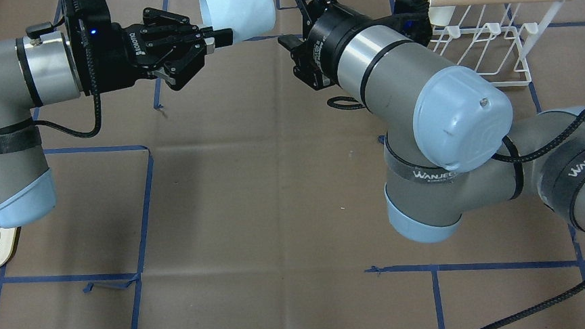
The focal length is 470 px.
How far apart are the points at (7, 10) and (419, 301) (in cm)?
103.6
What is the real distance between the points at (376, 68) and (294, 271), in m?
0.46
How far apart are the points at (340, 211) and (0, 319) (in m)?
0.59
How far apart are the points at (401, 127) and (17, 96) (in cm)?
38.1
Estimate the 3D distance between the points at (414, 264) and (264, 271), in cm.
24.8
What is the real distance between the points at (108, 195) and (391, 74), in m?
0.63
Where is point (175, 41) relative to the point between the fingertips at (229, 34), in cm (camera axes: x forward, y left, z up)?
-4.4, 5.8, -1.9
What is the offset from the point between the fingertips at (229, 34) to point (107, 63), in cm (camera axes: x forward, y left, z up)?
-7.8, 12.4, -5.1
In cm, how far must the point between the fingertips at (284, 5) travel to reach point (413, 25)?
17.6
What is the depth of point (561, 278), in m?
0.76
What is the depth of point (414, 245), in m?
0.80
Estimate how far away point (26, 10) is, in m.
1.05
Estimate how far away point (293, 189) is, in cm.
84.5
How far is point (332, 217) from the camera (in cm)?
82.2
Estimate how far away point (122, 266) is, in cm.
80.4
